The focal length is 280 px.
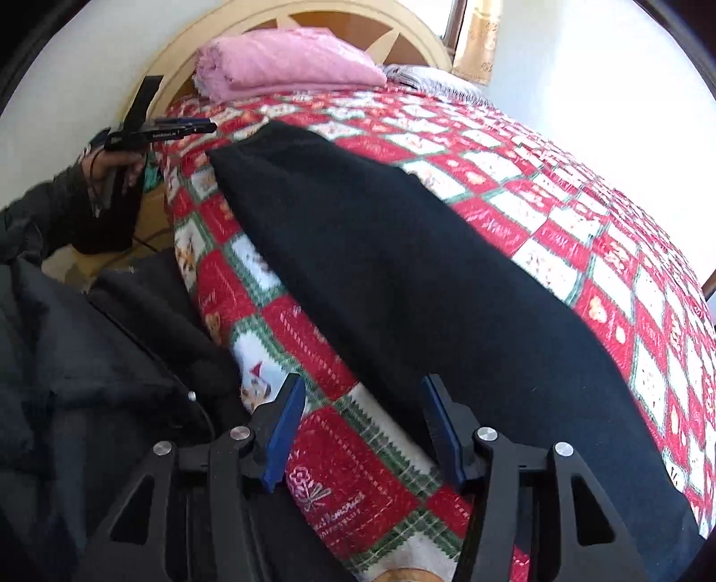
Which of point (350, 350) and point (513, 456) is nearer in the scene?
point (513, 456)

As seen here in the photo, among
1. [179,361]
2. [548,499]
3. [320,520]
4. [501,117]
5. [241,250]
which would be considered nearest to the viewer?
[548,499]

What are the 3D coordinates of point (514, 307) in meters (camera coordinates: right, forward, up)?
(0.113, 0.179, 0.001)

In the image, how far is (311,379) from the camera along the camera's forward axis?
16.0 centimetres

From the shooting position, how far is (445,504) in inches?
4.67

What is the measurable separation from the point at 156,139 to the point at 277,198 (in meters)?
0.232

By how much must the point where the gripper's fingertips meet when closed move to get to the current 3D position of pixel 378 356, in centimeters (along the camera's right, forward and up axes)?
(0.9, 3.1, 0.8)

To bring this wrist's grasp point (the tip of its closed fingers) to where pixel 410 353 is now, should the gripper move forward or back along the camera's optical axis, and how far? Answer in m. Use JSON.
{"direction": "forward", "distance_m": 0.031}

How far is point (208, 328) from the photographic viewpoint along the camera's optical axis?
0.654 ft

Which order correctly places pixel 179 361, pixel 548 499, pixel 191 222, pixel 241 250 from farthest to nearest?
pixel 191 222
pixel 241 250
pixel 179 361
pixel 548 499

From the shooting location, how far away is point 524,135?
73.5 centimetres

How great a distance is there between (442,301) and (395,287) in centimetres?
3.4

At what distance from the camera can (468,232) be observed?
0.219m

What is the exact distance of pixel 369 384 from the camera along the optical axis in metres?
0.157

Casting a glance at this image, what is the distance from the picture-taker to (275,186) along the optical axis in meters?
0.240

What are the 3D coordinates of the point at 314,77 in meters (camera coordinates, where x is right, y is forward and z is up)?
(-0.131, 0.576, 0.662)

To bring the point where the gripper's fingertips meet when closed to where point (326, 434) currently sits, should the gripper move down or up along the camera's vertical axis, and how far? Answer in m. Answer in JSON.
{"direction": "down", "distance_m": 0.035}

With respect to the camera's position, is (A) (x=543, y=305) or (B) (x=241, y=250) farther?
(B) (x=241, y=250)

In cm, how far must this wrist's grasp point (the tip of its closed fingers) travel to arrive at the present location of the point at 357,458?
4.7

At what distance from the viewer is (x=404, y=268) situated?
19.5 centimetres

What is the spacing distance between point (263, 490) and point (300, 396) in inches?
2.02

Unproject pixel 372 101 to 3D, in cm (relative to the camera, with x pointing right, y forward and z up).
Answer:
(3.3, 57.1, 54.0)

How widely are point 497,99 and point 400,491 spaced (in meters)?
2.675

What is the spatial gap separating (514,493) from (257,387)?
148 mm

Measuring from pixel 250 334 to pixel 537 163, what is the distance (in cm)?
69.2

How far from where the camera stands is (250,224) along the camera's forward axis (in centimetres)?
22.1
